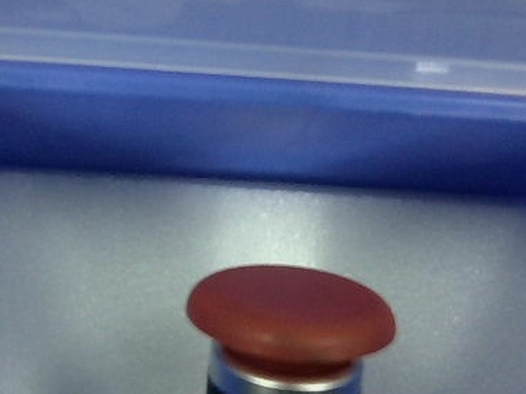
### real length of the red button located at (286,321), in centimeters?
Approx. 4.1 cm

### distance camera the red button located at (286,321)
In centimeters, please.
Approx. 12.4 cm

